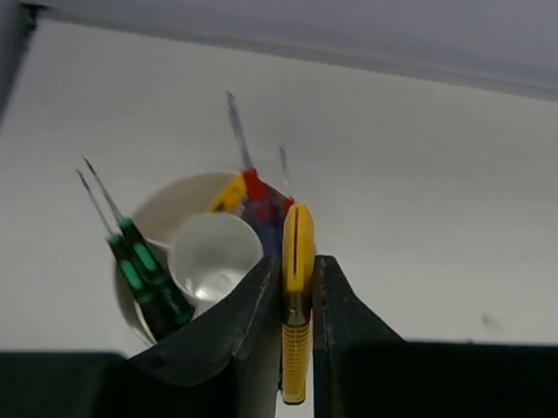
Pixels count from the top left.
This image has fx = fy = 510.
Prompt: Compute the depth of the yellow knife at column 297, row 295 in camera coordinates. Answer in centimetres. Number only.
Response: 13.2

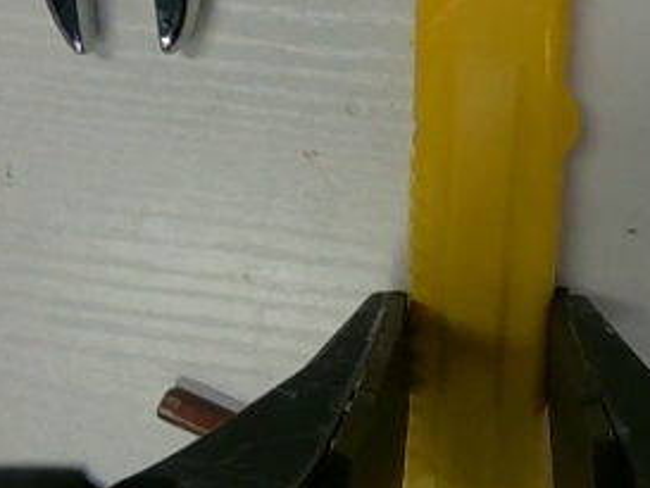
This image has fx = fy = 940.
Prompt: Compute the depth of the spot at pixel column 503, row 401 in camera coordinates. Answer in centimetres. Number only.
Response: 14.0

